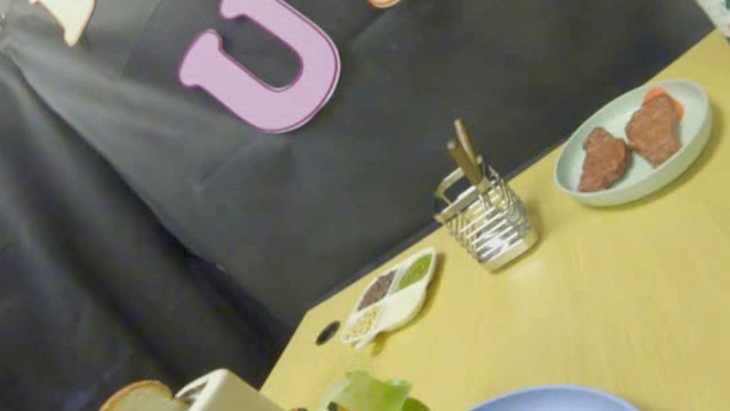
Input: what depth is the small divided dish at <392, 297> at
Report lengths in meters. Format: JSON
Output: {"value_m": 0.631}
Input: what depth is the pale green plate at <634, 141> at
Report lengths in meters. Format: JSON
Output: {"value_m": 0.440}
Input: what depth is the wooden table at <662, 278> at
Report lengths in meters. Format: JSON
Output: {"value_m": 0.289}
Input: what depth is the spot at pixel <356, 343> at
Report lengths in meters. Format: JSON
Output: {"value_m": 0.602}
Input: what depth is the spot at pixel <77, 40> at
Report lengths in meters. Format: JSON
Output: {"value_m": 0.925}
